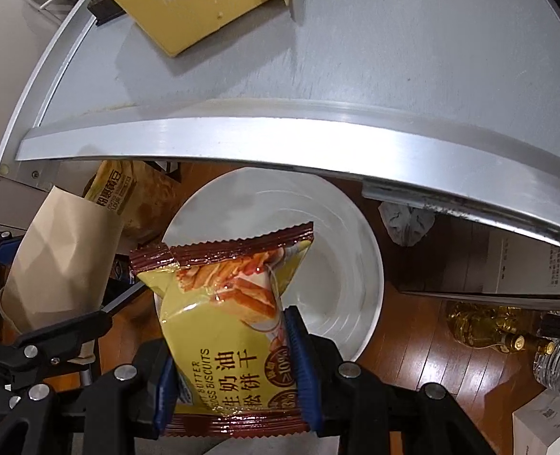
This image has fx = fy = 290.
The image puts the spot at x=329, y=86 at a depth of ten centimetres.
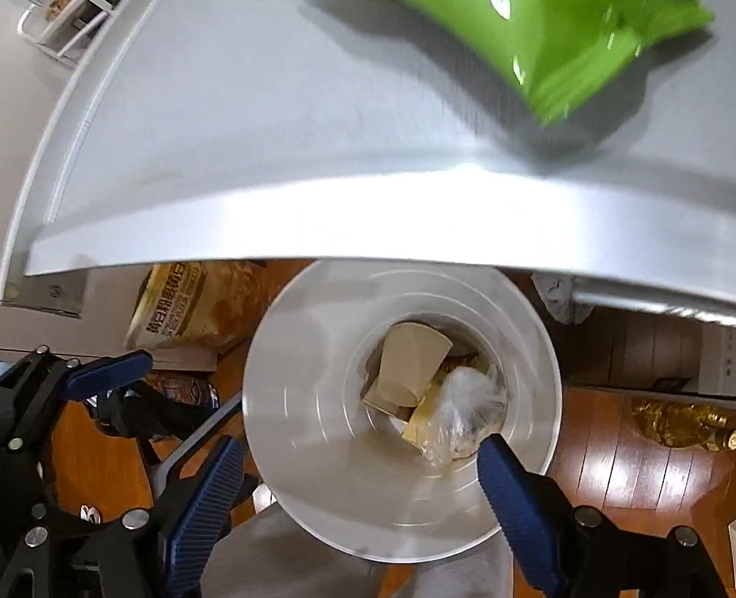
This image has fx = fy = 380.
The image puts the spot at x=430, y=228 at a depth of six centimetres.
